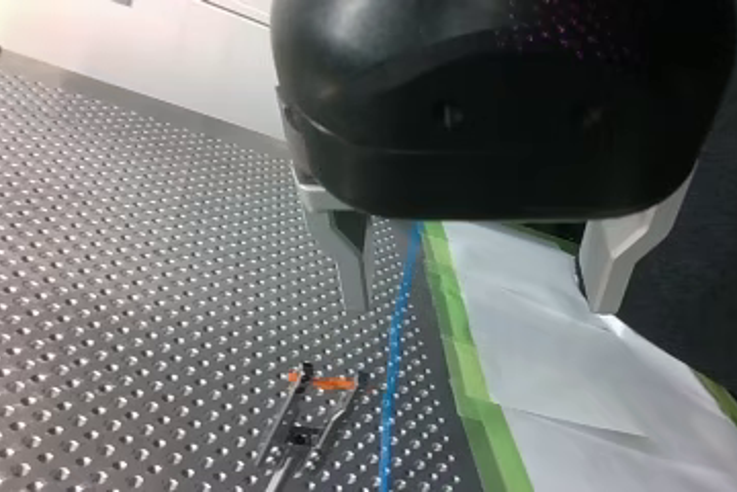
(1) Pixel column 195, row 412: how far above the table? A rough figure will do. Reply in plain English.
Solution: Its height is 0.00 metres.
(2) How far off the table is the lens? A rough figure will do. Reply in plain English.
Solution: The camera is at 0.35 metres.
